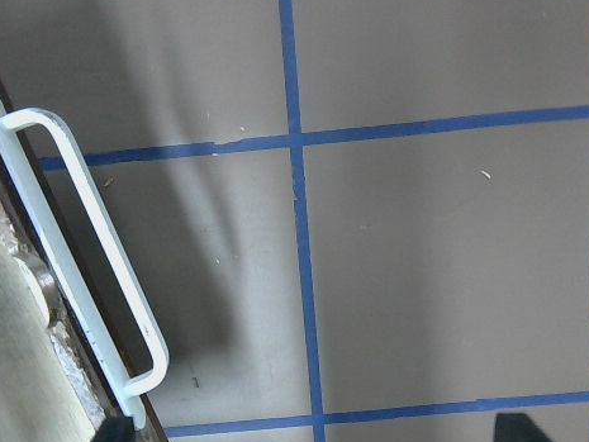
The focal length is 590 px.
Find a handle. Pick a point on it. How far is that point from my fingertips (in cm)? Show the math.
Where the fingertips would meet: at (313, 427), depth ≈ 15.9 cm
Handle: at (3, 124), depth ≈ 31.6 cm
Ahead = object depth − fingertip depth = 31.6 − 15.9 = 15.7 cm
Right of the fingertips ≈ -15.4 cm
Down from the fingertips ≈ -12.4 cm
Straight-line distance = √(ahead² + right² + down²) = √(15.7² + (-15.4)² + (-12.4)²) = 25.2 cm
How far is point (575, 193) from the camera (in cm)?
47.2
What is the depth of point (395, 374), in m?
0.506
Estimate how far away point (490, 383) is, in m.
0.508
